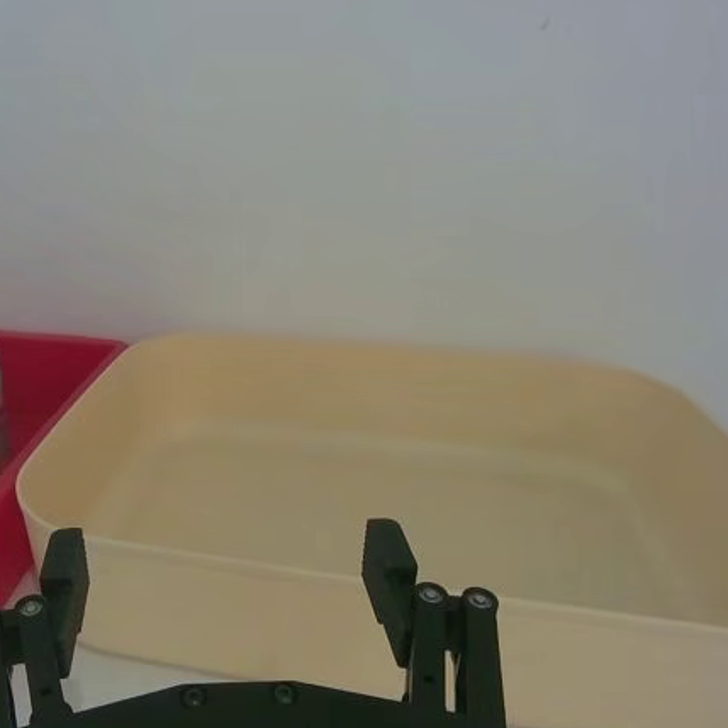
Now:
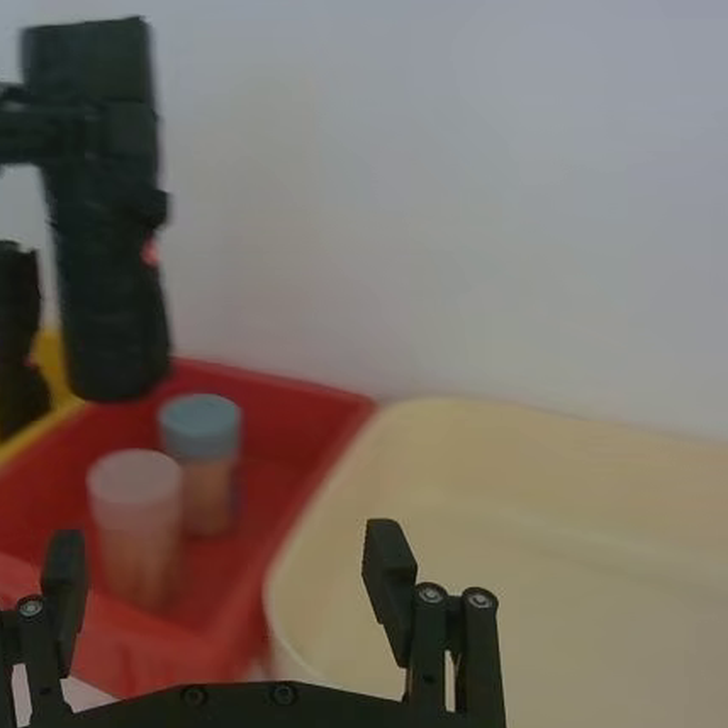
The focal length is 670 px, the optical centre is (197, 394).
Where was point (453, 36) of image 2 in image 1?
[197, 10]
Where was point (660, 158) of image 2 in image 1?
[373, 112]
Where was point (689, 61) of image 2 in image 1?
[380, 31]
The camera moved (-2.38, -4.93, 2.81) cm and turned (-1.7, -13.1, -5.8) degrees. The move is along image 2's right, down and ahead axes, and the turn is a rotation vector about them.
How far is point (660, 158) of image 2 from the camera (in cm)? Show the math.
Match in image 1: (373, 112)
Lens distortion: too large to triangulate
Estimated depth ≈ 34.9 cm
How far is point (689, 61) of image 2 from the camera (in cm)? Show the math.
Match in image 1: (380, 31)
Lens distortion: small
With the camera's turn undone = (380, 31) rotated by (1.7, 13.1, 5.8) degrees = (607, -4)
Disparity in x = 607 − 689 = -82 px
Pixels from centre = 607 − 197 = 410 px
Depth = (focal length × move right − pixels from centre × move ahead) ÷ disparity = (670 × (-2.38) − 410 × 2.81) ÷ (-82) = (-1594.6 − 1152.1) ÷ (-82) = -2746.7 ÷ (-82) = 33.5 cm
